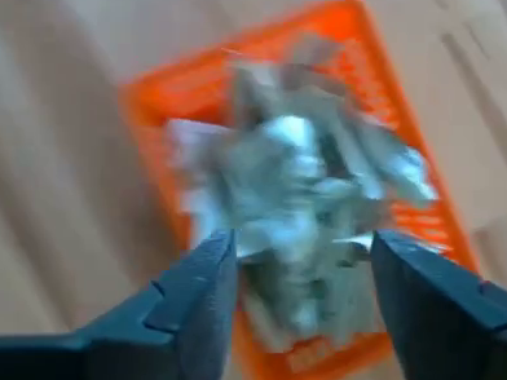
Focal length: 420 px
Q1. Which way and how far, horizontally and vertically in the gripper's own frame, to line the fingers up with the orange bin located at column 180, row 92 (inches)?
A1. Left by 2.0 in; up by 1.0 in

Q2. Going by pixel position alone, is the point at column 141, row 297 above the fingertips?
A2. No

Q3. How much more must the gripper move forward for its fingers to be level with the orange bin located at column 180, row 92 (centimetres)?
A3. 9.0 cm

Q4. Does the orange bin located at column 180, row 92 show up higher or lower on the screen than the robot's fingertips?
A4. Higher

